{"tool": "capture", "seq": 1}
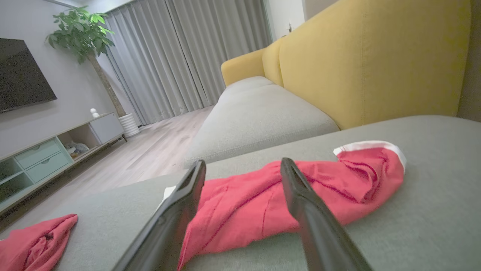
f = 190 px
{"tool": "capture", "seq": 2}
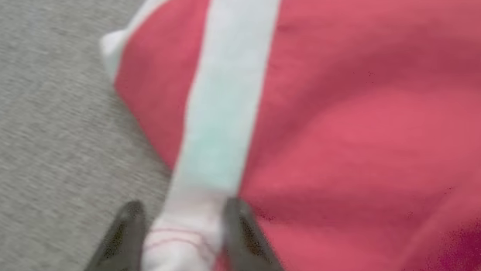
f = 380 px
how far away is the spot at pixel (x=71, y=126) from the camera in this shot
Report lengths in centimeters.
11.5 cm.

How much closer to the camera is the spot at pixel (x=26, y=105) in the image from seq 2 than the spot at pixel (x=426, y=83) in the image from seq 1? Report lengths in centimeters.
34.6 cm.

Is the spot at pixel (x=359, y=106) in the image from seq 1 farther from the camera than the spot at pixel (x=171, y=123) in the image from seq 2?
Yes.

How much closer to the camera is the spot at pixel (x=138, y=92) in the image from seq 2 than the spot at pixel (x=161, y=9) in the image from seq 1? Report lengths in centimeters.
290.1 cm.

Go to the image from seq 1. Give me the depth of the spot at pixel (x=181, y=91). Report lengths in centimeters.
357.5 cm.

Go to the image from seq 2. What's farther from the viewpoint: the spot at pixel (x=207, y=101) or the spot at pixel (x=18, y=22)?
The spot at pixel (x=18, y=22).

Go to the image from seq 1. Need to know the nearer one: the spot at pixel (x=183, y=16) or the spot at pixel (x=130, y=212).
The spot at pixel (x=130, y=212).

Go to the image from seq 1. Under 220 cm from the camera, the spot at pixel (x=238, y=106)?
Yes.

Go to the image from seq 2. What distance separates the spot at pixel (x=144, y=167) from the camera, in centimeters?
11.0 cm.

